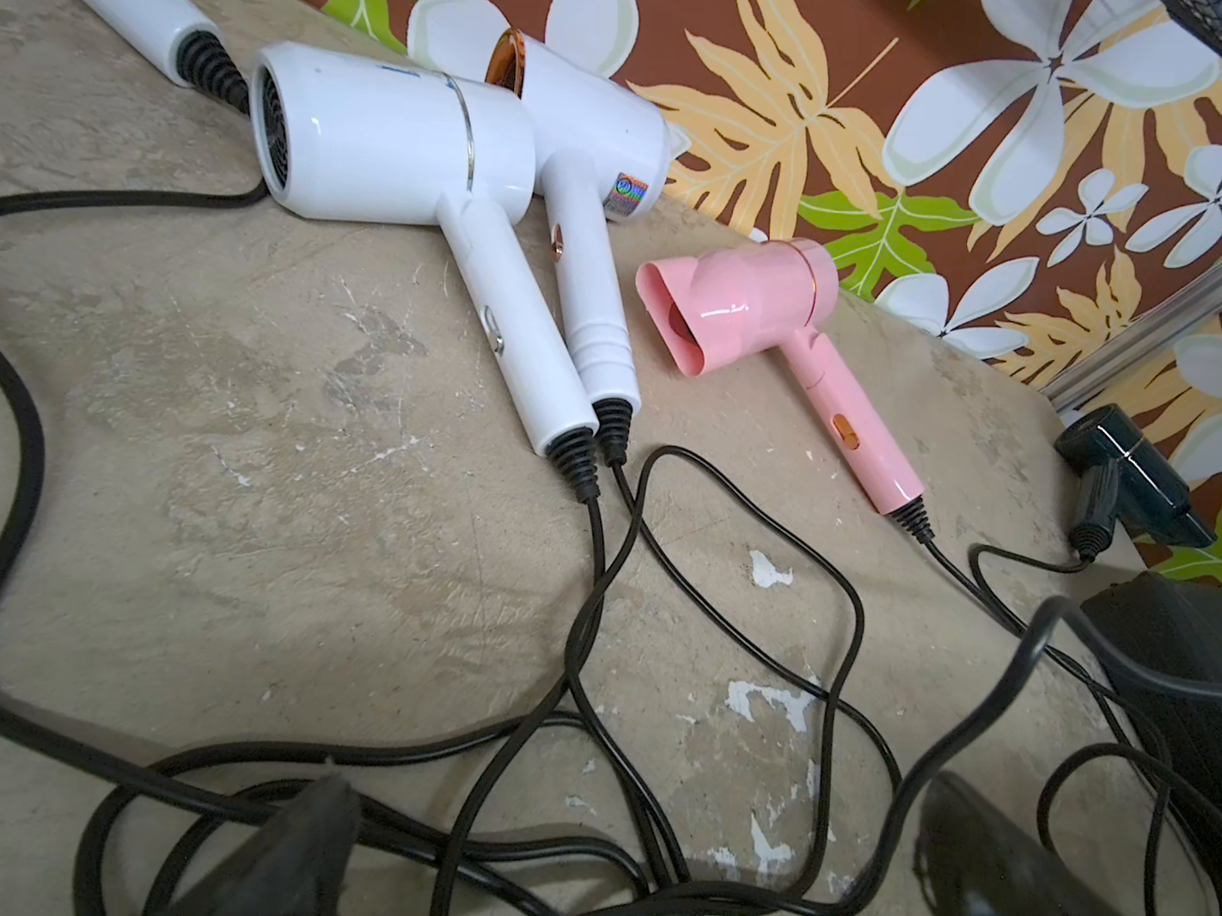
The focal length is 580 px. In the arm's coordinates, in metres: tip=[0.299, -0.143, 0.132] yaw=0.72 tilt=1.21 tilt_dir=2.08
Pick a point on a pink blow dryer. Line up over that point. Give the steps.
Pink blow dryer: at (745, 301)
Going straight down, the gripper lands at: (460, 886)
Offset right in the image ≈ 0.100 m
Offset up in the image ≈ 0.275 m
Image right, in the arm's axes = (cos(yaw), sin(yaw)) = (cos(0.72), sin(0.72)) = (0.752, 0.659)
Image up, in the arm's axes = (-sin(yaw), cos(yaw)) = (-0.659, 0.752)
Move = offset right × image right + offset up × image up = 0.100 × (0.752, 0.659) + 0.275 × (-0.659, 0.752) = (-0.106, 0.273) m
Goal = tip + move = (0.299, -0.143) + (-0.106, 0.273) = (0.193, 0.130) m
Distance to move = √((-0.106)² + 0.273²) = 0.293 m
Lined up before the move (within 0.02 m)? 0.293 ≥ 0.02, so no
